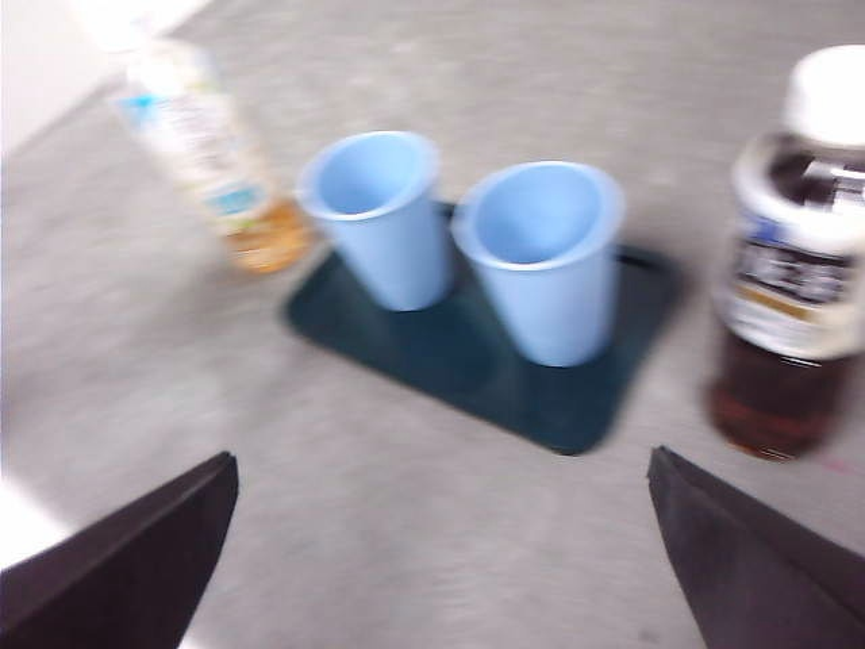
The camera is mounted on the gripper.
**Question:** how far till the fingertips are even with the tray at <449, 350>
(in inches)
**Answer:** About 11.1 inches, forward only.

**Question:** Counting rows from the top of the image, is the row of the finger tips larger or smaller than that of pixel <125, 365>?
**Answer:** The row number is larger for the finger tips.

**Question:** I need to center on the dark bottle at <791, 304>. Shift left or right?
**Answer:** right

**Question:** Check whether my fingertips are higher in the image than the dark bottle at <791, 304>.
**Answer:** No.

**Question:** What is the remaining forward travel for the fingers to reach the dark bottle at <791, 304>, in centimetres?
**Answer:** 11.6 centimetres or so.

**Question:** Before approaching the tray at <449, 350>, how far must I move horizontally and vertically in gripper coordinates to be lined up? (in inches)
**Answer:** Move 0.2 inches right and 3.9 inches down.

